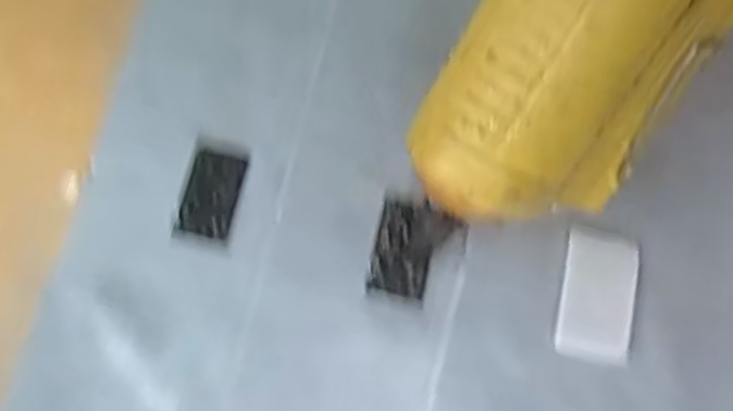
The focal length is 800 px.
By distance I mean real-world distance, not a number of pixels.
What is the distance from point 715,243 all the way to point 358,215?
98 mm

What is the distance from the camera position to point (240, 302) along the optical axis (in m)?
0.215

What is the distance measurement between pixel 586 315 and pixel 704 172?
57 millimetres

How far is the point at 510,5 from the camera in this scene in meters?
0.173

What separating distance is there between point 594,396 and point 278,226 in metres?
0.095

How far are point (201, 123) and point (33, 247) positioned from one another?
5.8 cm

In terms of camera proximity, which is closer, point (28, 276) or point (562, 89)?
point (562, 89)

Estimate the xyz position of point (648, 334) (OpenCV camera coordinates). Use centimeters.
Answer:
(7.5, 3.4, 21.7)

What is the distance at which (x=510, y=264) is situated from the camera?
21.8cm

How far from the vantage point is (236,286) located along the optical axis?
21.6 cm

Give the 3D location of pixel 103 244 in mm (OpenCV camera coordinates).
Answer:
(-72, 11, 217)

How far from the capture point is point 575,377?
21.3 cm

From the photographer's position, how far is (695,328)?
21.8 cm

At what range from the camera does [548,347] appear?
8.42 inches

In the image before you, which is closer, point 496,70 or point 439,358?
point 496,70

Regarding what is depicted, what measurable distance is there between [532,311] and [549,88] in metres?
0.069

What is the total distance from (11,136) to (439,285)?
12.7 centimetres

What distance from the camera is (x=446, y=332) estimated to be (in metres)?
0.213

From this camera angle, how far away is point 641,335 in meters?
0.217

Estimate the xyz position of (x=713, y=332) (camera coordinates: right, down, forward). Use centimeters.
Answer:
(9.2, 3.4, 21.7)

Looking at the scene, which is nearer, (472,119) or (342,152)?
(472,119)
